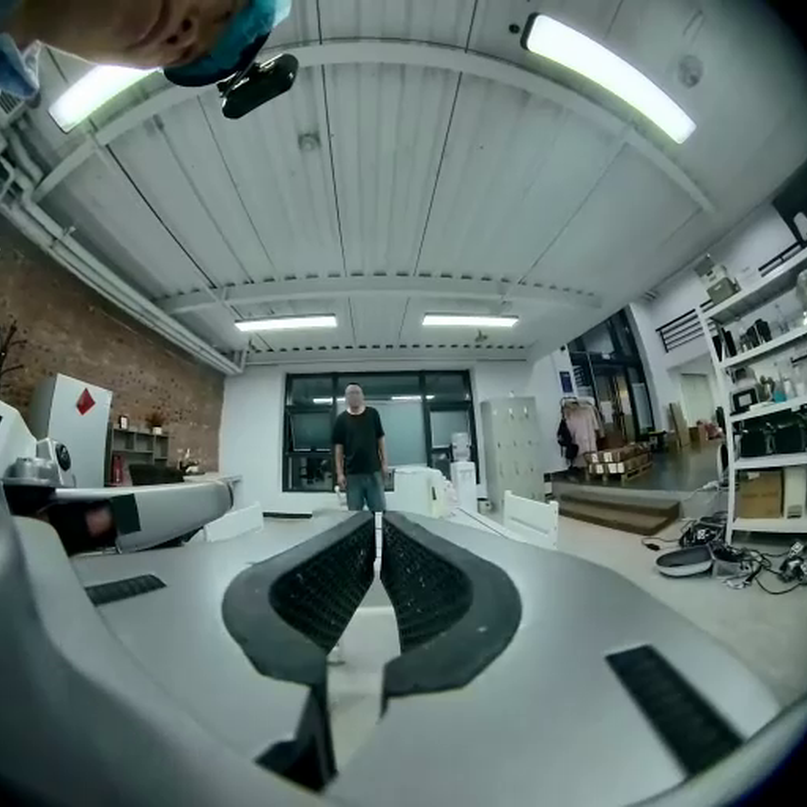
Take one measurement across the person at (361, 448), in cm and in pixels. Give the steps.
Real span ≈ 50.8 cm
Edge pixels: (334, 450), (384, 447)
Span in pixels = √((384 − 334)² + (450 − 447)²) = 50 px
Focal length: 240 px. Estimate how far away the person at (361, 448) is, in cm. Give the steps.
Depth = focal length × real span ÷ span in pixels = 240 × 50.8 ÷ 50 = 243.8 cm
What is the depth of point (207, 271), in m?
2.04
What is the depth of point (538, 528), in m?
0.81
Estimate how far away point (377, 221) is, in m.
1.71
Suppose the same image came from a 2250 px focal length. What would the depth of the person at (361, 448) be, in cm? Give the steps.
Depth = focal length × real span ÷ span in pixels = 2250 × 50.8 ÷ 50 = 2286.0 cm
